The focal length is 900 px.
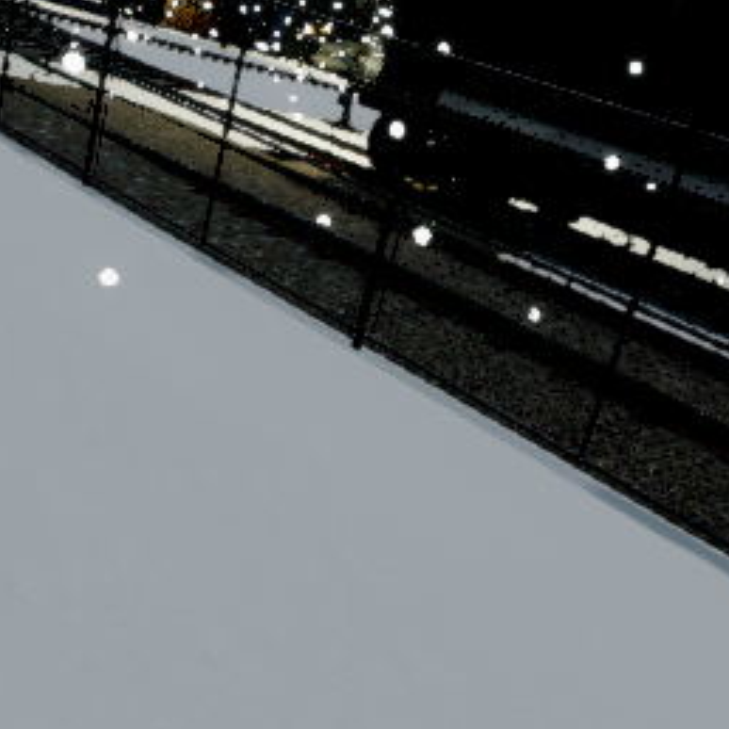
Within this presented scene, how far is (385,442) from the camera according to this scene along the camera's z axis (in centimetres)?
528

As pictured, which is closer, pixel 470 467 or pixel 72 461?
pixel 72 461

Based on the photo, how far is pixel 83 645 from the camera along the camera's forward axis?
3624 mm

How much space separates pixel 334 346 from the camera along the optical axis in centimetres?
674

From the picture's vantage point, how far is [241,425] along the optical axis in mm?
5021

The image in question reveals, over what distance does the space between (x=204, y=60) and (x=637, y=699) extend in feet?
115

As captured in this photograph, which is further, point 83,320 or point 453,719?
point 83,320

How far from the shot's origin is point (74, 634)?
3.67 m

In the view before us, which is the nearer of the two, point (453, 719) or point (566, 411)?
point (453, 719)

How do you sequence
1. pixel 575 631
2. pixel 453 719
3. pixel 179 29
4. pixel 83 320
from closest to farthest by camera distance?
pixel 453 719, pixel 575 631, pixel 83 320, pixel 179 29

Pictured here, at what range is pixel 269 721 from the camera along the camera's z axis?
329cm

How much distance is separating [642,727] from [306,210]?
8.19m

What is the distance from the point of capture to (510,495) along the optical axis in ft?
16.3

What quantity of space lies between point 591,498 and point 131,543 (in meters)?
2.55

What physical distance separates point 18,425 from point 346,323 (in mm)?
2594

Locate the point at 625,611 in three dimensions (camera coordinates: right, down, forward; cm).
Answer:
(123, 115, 406)

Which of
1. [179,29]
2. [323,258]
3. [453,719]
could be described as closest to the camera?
[453,719]

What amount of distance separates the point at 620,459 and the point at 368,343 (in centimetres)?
214

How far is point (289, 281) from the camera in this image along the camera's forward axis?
7845 mm

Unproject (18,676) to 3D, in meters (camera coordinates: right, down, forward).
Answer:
(-1.16, 1.09, 3.47)

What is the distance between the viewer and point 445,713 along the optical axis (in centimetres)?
324

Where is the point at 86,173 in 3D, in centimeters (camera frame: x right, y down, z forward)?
(-258, -185, 942)

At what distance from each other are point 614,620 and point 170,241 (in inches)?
225
